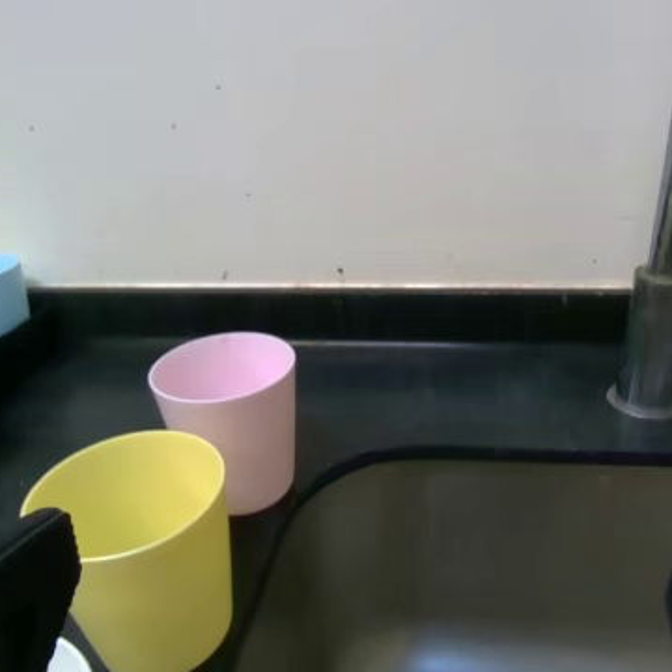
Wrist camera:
Q: In 3D, how far are the fingertips from the yellow cup near <137, 486>?
(A) 19.6 centimetres
(B) 30.2 centimetres
A: A
Q: Compute the depth of the pink cup near <223, 379> in camera coordinates.
(A) 70.6 centimetres
(B) 49.6 centimetres
(C) 34.8 centimetres
A: C
Q: Which direction and how far sideways to align the fingertips with the pink cup near <223, 379>?
(A) right 9.0 centimetres
(B) left 9.0 centimetres
A: B
